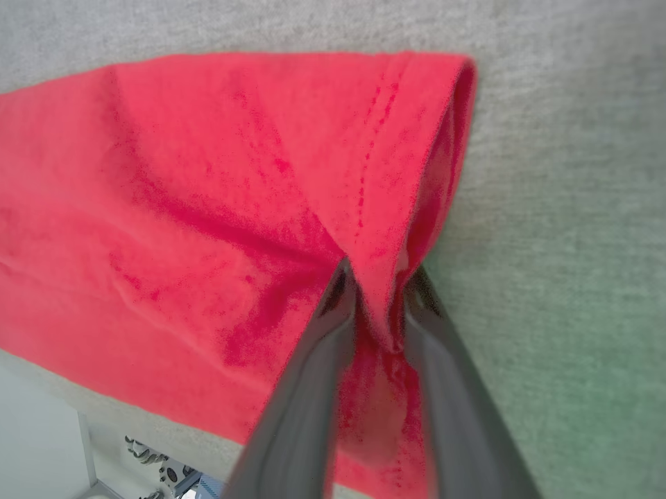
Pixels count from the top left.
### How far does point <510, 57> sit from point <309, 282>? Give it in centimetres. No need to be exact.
The Euclidean distance from point <309, 282> to point <510, 57> measures 8cm.

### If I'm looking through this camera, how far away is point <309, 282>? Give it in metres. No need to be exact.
Measured from the camera, point <309, 282> is 0.11m away.

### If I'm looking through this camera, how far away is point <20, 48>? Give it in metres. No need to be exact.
From the viewpoint of this photo, point <20, 48> is 0.17m away.

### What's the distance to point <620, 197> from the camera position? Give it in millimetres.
Point <620, 197> appears at a camera distance of 65mm.

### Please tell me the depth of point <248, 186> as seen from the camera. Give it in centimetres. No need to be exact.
Point <248, 186> appears at a camera distance of 11cm.

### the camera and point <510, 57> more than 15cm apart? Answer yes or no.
No

